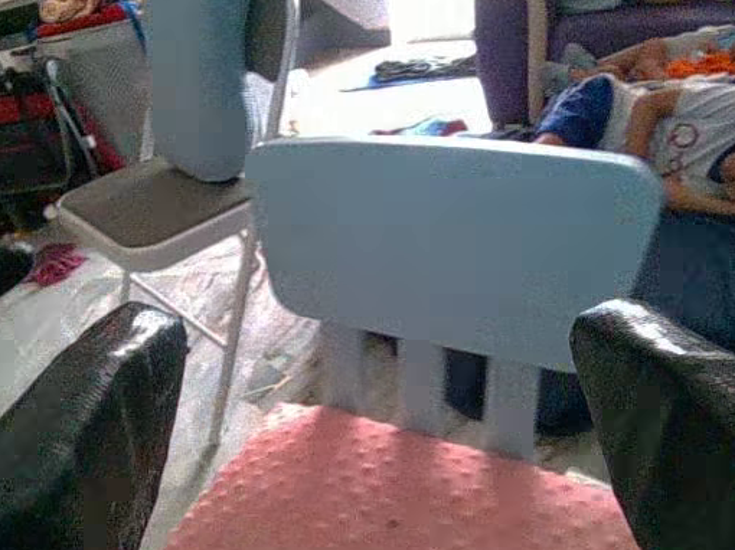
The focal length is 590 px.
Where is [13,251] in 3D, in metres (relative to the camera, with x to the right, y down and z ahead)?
(-0.135, -0.009, 0.216)

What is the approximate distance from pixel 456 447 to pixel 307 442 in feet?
0.474

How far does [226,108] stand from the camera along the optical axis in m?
0.954

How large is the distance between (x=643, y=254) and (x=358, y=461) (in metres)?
0.304

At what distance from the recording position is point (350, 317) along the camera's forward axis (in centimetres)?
57.0

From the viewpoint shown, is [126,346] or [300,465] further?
[300,465]

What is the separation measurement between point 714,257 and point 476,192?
64.9 centimetres

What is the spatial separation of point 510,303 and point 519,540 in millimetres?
191

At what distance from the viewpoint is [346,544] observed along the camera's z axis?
48.3 cm

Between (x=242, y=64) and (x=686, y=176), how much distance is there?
0.794 metres

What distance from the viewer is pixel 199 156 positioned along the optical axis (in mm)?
1003

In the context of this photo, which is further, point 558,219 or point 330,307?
point 330,307

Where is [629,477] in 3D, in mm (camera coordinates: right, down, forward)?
(38, 30, 87)

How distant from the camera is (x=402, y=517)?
19.39 inches

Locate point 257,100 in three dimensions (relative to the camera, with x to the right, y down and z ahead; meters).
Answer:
(-0.183, -0.290, 0.967)

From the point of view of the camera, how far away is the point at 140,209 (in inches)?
38.04

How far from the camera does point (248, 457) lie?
57.0cm

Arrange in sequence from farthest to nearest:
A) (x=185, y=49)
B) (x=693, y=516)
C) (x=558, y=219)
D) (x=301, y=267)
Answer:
(x=185, y=49)
(x=301, y=267)
(x=558, y=219)
(x=693, y=516)

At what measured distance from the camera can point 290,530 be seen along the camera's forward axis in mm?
501

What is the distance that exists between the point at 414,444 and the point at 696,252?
25.19 inches

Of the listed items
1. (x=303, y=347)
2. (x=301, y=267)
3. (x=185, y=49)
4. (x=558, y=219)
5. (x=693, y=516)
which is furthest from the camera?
(x=303, y=347)

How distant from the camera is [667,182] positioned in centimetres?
107.2

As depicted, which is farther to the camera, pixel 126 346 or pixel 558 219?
pixel 558 219
